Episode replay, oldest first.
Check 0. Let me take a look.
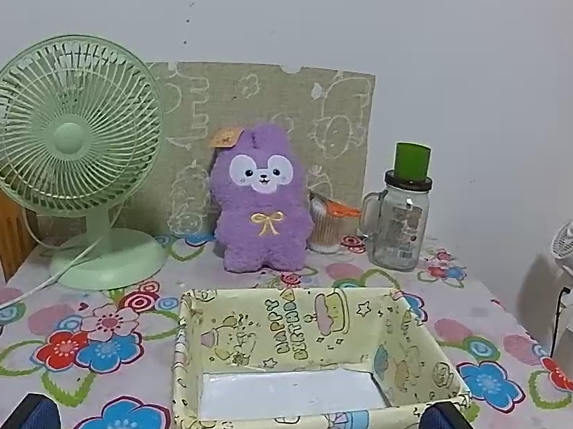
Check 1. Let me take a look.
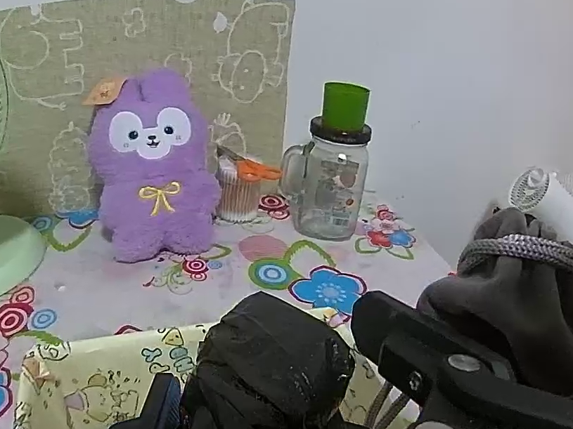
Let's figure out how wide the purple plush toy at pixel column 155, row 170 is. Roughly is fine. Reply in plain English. Somewhere near 12 cm.
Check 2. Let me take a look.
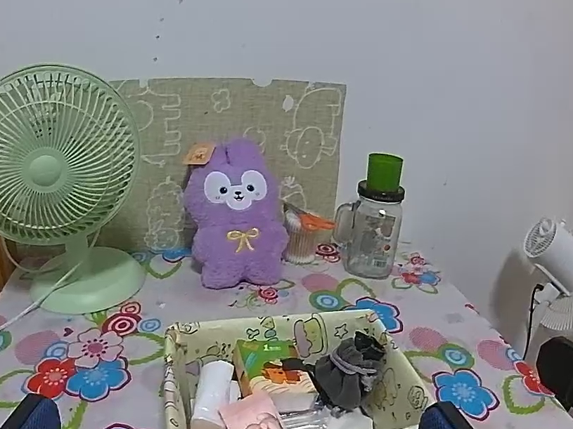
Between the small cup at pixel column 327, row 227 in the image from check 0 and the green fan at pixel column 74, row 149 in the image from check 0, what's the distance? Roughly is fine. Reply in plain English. About 39 cm apart.
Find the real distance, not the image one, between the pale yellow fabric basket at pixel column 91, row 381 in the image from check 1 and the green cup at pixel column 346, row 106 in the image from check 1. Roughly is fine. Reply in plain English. The distance is about 38 cm.
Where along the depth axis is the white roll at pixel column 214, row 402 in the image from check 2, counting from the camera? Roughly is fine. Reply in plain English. It's 32 cm away.
